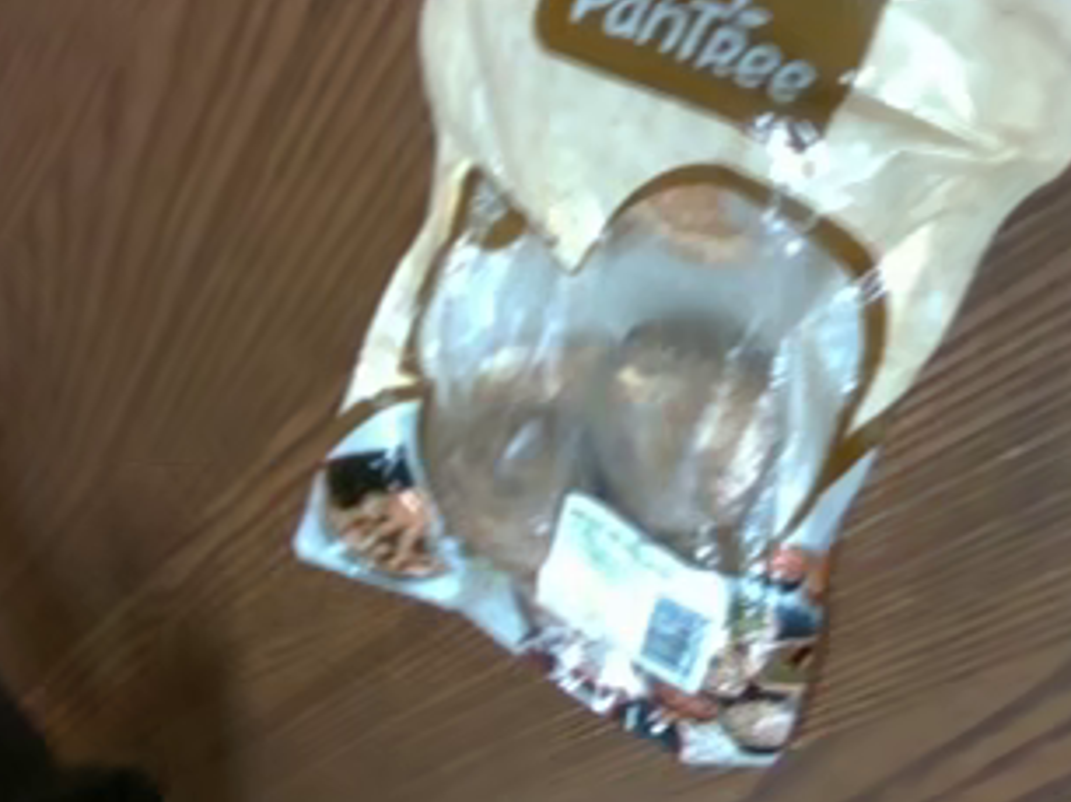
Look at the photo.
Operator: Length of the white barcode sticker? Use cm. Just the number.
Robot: 4.8
